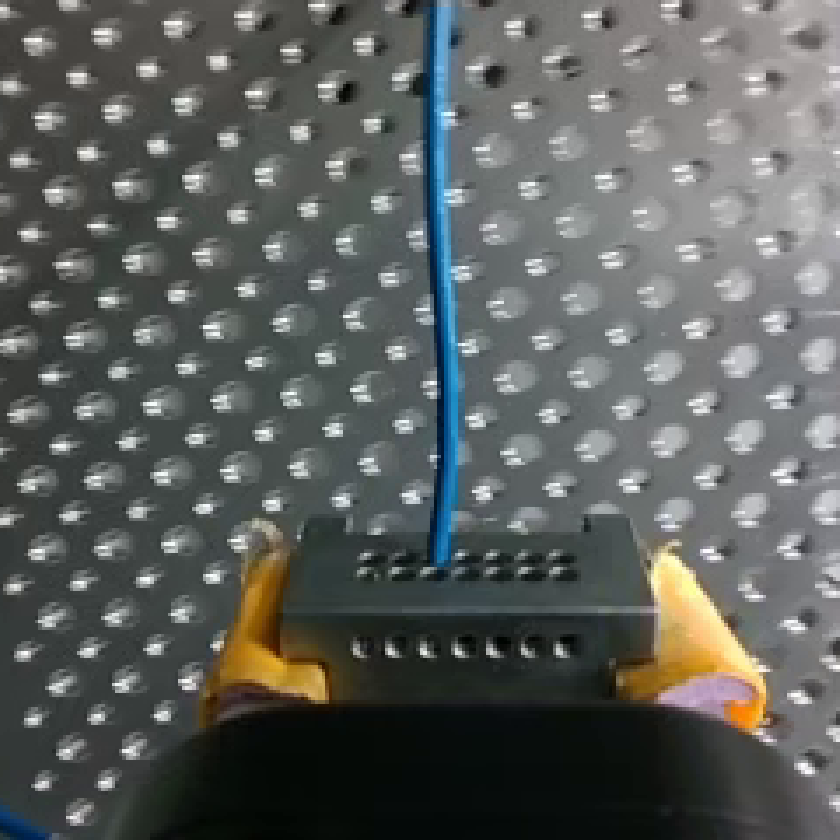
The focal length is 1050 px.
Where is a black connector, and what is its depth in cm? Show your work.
Pixel: (467, 607)
Opposite edges: (281, 609), (652, 609)
Size in the image = 652 − 281 = 371 px
Real size ≈ 4.1 cm
Depth = focal length × real size / size in the image = 1050 × 4.1 / 371 = 11.6 cm
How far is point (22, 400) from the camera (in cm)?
30.3
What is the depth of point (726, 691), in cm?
11.4
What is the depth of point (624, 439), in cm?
28.4
